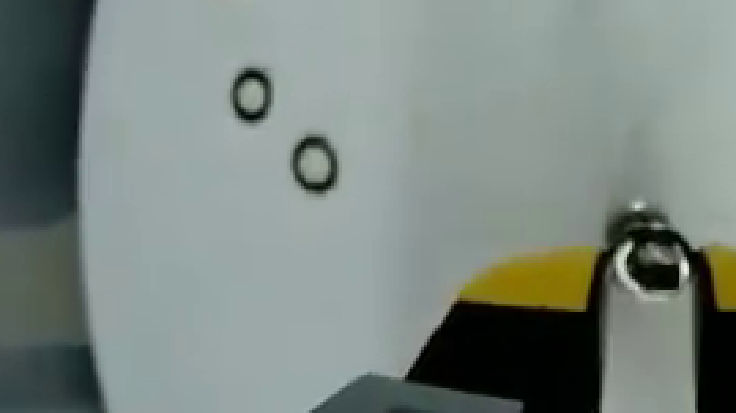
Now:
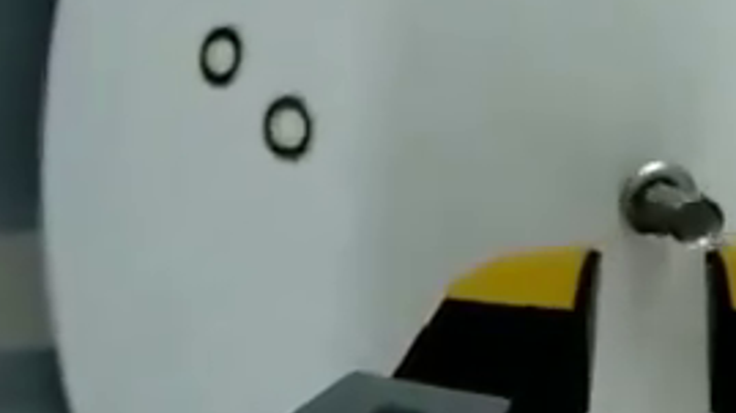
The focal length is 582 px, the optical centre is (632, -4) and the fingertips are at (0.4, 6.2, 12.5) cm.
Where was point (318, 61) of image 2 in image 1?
[343, 102]
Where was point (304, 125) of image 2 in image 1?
[329, 163]
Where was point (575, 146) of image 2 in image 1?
[575, 180]
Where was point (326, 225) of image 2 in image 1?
[347, 250]
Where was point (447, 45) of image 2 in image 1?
[458, 94]
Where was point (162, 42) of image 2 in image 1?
[194, 82]
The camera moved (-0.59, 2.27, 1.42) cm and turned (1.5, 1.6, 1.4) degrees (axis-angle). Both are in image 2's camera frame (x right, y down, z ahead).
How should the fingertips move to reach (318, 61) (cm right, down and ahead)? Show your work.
In image 1: (343, 102)
Lens distortion: too large to triangulate
Depth by eye ≈ 14.9 cm
Right of the camera ≈ -9.0 cm
Down from the camera ≈ 1.9 cm
Offset = (right, down, depth) - fingertips = (-9.0, 1.9, 14.9) - (0.4, 6.2, 12.5) = (-9.4, -4.3, 2.4) cm
Would the fingertips close on that exact spot? no
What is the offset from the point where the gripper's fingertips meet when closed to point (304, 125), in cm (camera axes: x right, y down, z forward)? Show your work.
In image 1: (329, 163)
Lens distortion: too large to triangulate
Depth by eye ≈ 14.3 cm
Right of the camera ≈ -9.3 cm
Down from the camera ≈ 3.7 cm
Offset = (right, down, depth) - fingertips = (-9.3, 3.7, 14.3) - (0.4, 6.2, 12.5) = (-9.7, -2.5, 1.8) cm
Would the fingertips close on that exact spot? no
